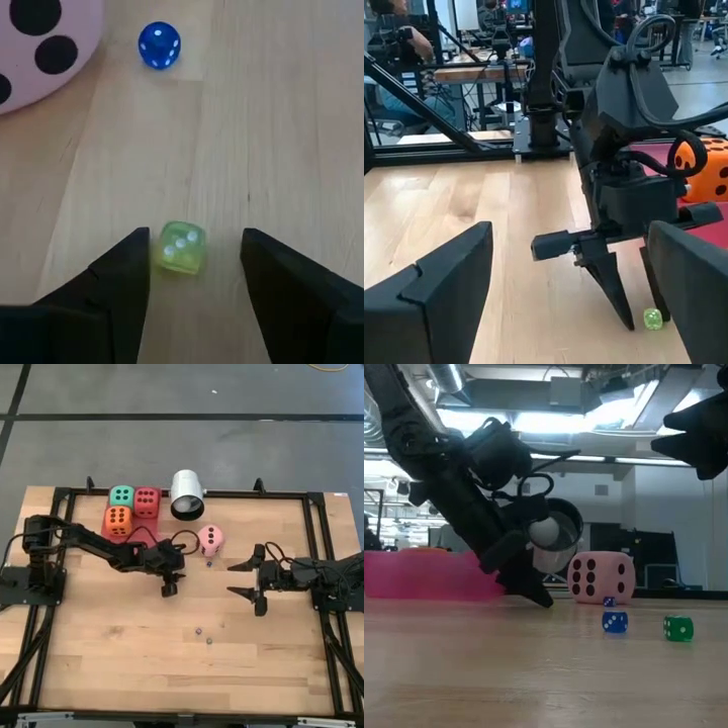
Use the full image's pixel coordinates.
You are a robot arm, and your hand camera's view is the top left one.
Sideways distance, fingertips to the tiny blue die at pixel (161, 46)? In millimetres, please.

Estimate: 12mm to the left.

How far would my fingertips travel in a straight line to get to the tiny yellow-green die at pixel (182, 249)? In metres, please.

The gap is 0.01m.

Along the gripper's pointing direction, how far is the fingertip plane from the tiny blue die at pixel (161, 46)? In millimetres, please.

54mm more.

